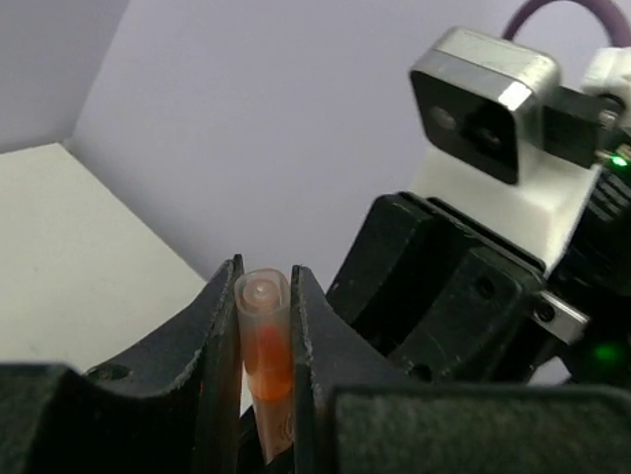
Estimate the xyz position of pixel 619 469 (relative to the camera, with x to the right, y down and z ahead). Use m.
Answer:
(0.018, 0.014, 0.033)

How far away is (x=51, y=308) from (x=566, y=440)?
70.9cm

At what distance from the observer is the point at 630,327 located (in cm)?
25.3

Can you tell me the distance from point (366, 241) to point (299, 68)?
0.591 metres

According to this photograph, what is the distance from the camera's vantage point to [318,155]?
2.489 feet

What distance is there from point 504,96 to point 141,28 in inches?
30.48

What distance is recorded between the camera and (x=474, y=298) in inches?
6.41

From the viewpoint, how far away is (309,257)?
0.816 meters

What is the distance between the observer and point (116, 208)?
847 mm

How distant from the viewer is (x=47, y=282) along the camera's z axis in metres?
0.671

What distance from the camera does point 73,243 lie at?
2.434 feet

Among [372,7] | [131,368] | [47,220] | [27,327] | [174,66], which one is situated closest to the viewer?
[131,368]

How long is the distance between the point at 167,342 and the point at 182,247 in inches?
32.74

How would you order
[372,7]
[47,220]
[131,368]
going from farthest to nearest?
[47,220] > [372,7] > [131,368]

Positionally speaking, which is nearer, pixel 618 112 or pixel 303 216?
pixel 618 112

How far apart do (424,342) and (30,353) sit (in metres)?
0.564

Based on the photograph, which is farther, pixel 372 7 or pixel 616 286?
pixel 372 7

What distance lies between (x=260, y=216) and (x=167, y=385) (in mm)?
760

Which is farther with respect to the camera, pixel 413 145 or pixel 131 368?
pixel 413 145

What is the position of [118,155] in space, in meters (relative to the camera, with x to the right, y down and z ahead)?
(-0.335, -0.139, 0.887)

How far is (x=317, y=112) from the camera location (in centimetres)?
74.0

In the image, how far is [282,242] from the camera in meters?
0.825

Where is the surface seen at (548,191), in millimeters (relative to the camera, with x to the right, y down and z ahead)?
(74, -14, 172)
